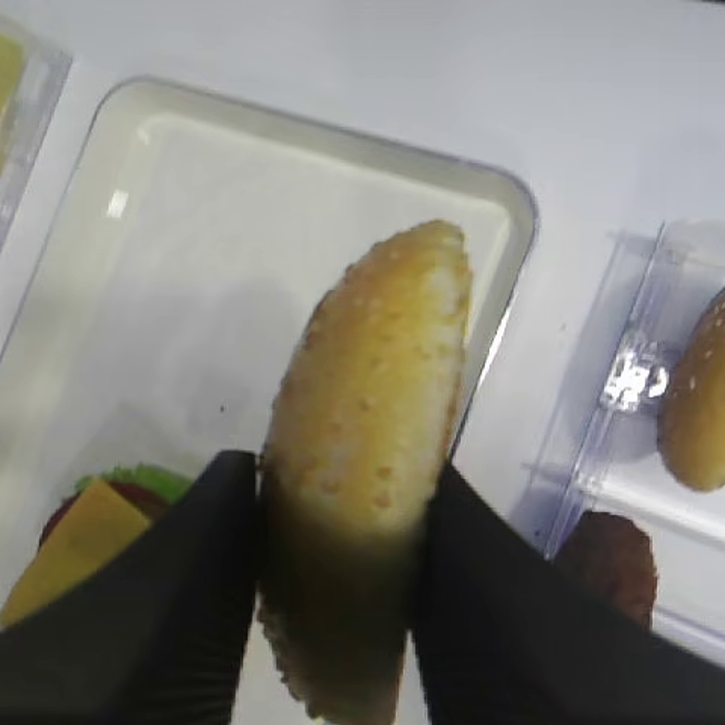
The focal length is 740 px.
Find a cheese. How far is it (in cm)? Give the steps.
Pixel: (101, 524)
Opposite edges: (1, 623), (124, 500)
Size in the image = √((124 − 1)² + (623 − 500)²) = 174 px
True size ≈ 8.7 cm
Depth = focal length × true size ÷ size in the image = 740 × 8.7 ÷ 174 = 37.0 cm
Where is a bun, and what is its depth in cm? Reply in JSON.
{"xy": [363, 419], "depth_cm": 10.5}
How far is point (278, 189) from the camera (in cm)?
40.6
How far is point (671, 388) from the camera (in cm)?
27.4
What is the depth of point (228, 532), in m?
0.093
